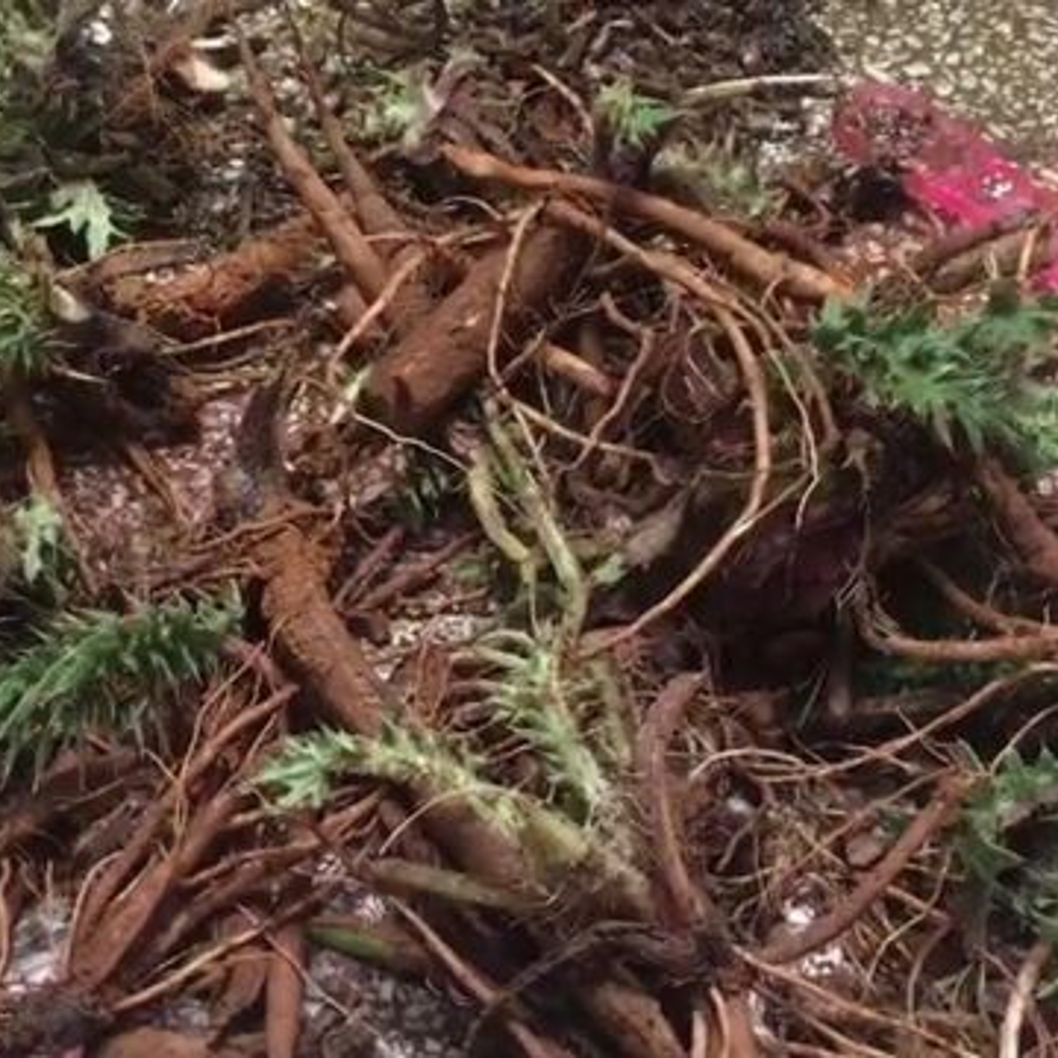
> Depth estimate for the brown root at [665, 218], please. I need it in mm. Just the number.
1522
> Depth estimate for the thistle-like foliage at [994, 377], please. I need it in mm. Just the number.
1385
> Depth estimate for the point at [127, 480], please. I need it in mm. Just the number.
1558
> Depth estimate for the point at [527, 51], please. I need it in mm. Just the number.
1673
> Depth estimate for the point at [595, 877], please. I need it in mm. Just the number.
1299
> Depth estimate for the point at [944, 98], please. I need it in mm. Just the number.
1776
